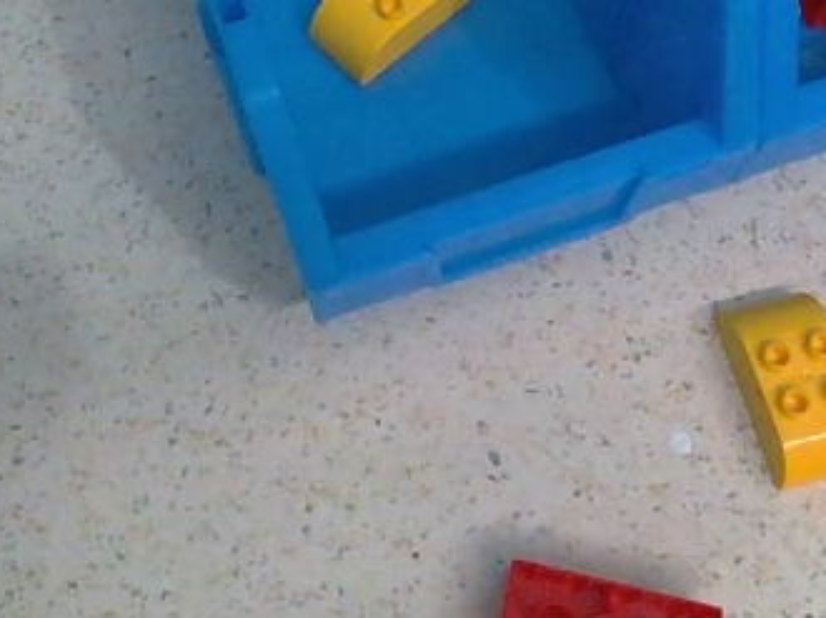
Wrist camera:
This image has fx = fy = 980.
Would a 30 centimetres advance of the gripper push its fingertips past the spot where they're even with the yellow brick at (792, 366)?
=> yes
What's the sideways direction that gets the gripper in line with the yellow brick at (792, 366)?
=> right
